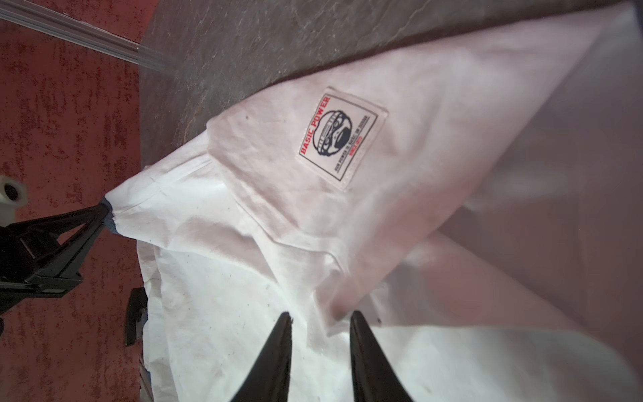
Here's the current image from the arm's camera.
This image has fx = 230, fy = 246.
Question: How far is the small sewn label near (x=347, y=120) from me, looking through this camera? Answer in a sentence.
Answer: I'd estimate 113 mm.

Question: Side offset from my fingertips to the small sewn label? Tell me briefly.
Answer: Roughly 17 mm to the right.

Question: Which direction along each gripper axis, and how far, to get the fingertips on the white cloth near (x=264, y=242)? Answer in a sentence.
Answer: Travel 30 mm to the left, 4 mm up and 48 mm forward.

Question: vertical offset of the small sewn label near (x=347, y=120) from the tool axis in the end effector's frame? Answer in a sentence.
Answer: For the arm to point straight at the small sewn label near (x=347, y=120), its up/down shift in the gripper frame is 68 mm up.

